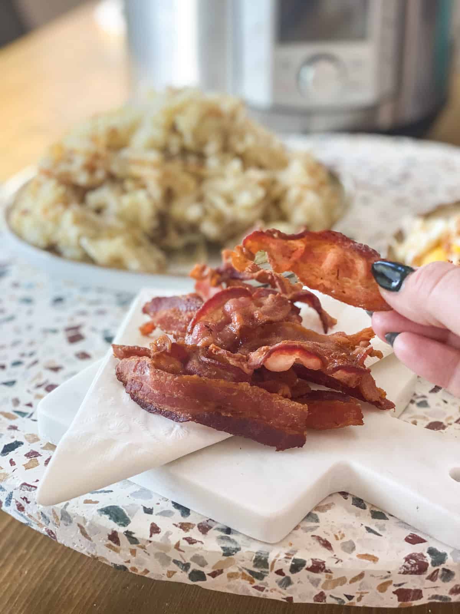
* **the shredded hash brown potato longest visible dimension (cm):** 19.1
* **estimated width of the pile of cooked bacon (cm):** 10.8
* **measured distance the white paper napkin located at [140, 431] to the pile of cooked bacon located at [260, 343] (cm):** 6.3
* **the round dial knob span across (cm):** 4.1
